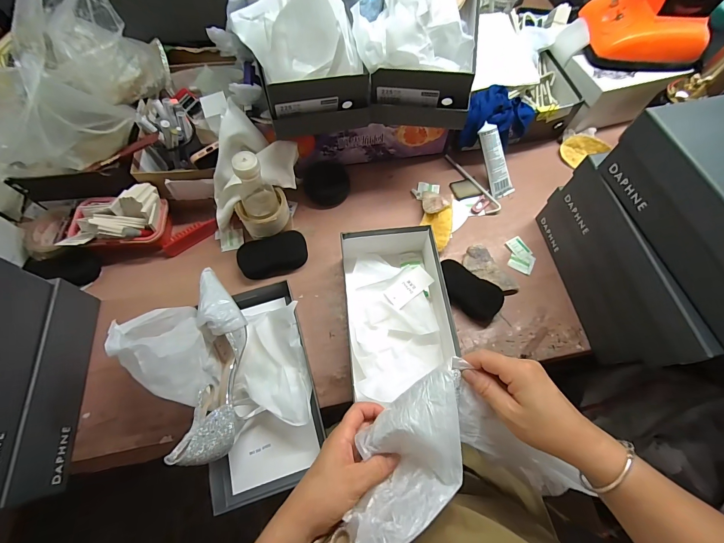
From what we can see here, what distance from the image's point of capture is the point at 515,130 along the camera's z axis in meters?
0.663

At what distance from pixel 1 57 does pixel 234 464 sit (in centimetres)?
80.2

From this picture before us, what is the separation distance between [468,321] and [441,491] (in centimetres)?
31.6

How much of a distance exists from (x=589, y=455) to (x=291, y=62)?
1.843ft

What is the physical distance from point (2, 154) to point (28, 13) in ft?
0.797

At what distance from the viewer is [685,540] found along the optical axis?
261mm

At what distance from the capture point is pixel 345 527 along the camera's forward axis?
1.024 feet

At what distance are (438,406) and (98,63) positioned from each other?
0.739 meters

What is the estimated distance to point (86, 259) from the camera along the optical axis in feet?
1.978

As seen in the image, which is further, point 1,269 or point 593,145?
point 593,145

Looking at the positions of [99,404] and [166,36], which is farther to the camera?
[166,36]

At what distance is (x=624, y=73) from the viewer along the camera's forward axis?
0.668 meters

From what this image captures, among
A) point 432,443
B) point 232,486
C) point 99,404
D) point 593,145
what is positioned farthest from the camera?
point 593,145

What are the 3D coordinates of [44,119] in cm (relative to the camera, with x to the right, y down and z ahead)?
(-48.4, -23.1, 50.2)

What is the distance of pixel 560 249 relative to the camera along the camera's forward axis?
0.598 m

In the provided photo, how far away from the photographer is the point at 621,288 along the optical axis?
45.9 centimetres

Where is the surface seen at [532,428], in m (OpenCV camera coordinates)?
(0.153, 0.141, 0.295)

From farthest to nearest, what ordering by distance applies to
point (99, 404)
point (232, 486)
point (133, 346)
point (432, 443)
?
1. point (99, 404)
2. point (232, 486)
3. point (133, 346)
4. point (432, 443)

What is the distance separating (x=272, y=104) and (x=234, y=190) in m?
0.163

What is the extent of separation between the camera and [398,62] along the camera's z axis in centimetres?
48.3

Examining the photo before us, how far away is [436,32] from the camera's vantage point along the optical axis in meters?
0.491

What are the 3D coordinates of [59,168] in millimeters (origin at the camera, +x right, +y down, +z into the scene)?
(-568, -194, 620)

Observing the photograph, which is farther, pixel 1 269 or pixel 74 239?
pixel 74 239
